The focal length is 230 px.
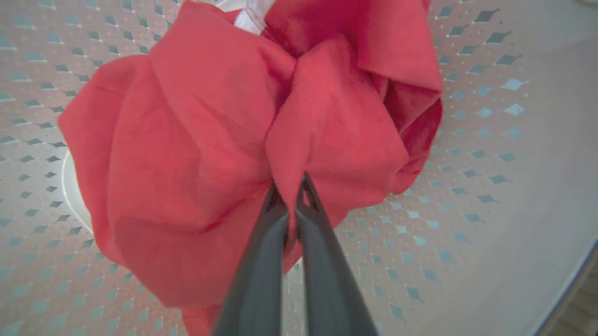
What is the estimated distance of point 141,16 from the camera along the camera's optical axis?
13.4cm

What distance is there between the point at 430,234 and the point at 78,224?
0.742 ft

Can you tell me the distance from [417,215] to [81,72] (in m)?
0.219

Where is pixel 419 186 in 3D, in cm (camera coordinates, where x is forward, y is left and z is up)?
(14.6, -7.8, -1.7)

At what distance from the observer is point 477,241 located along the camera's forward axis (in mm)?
103

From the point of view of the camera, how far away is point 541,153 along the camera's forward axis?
0.100 meters

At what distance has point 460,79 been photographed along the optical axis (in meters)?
0.135

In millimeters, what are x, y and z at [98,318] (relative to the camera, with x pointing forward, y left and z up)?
(125, 116, -92)

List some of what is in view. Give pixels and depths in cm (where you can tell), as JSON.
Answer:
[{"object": "perforated basket wall", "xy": [467, 186], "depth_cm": 12.2}, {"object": "clothing", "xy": [210, 140]}]

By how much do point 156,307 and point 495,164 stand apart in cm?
23.0

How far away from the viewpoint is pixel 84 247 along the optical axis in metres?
0.145

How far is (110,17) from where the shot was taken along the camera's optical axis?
12.1 centimetres

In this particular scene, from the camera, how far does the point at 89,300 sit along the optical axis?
12.7cm

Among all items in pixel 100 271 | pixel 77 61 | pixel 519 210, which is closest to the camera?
pixel 519 210

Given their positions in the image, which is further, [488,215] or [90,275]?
[90,275]

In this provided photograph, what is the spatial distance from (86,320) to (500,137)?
0.249m

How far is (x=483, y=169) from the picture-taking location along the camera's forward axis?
0.120m

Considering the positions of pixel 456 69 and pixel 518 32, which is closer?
pixel 518 32
